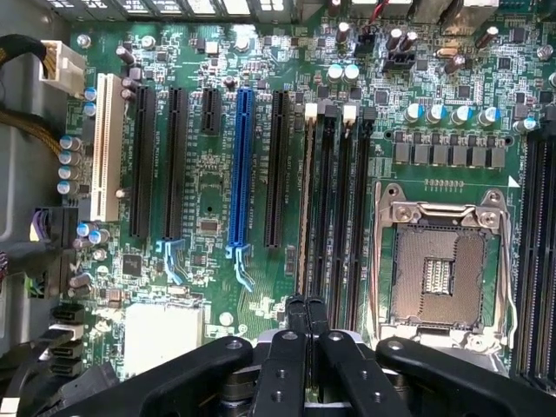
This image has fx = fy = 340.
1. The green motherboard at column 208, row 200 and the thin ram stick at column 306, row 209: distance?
5.9 cm.
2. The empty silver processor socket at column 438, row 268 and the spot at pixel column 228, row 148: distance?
14.0 cm.
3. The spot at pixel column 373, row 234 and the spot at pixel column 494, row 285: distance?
7.4 cm.
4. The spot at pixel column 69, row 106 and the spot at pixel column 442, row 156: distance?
22.6 cm.
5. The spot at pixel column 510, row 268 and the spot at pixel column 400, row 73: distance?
12.7 cm.
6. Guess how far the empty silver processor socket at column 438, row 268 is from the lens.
19.4 cm.
